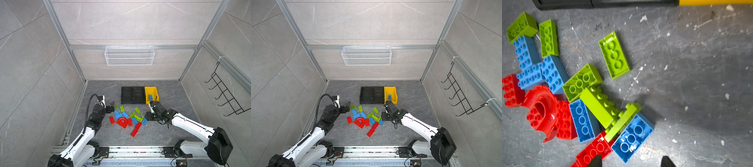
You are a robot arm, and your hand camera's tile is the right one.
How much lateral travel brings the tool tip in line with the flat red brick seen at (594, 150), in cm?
Left by 5.8 centimeters.

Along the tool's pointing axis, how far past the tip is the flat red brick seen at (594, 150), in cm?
6.6 centimeters.

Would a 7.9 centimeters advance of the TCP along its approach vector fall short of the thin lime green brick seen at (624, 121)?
No.

